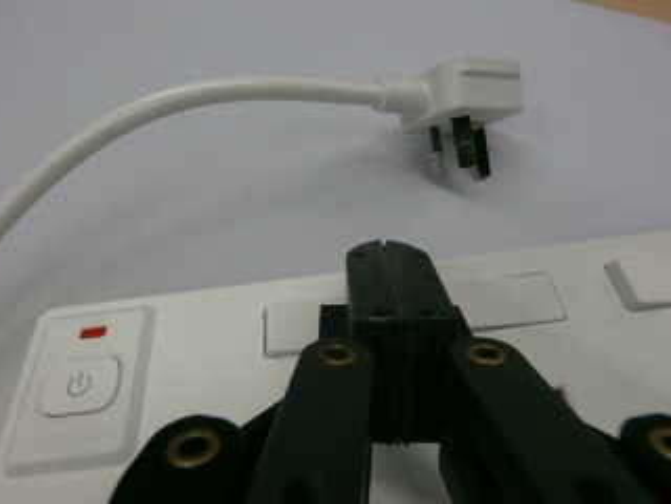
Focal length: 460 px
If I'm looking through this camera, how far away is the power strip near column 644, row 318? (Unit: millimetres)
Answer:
around 107 millimetres
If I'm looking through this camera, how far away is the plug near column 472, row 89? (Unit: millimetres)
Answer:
around 146 millimetres
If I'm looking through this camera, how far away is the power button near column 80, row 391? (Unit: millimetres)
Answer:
around 105 millimetres
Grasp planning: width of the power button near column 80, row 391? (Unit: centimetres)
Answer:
around 1.8 centimetres
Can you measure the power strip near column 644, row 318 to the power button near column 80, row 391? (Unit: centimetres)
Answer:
around 13.4 centimetres
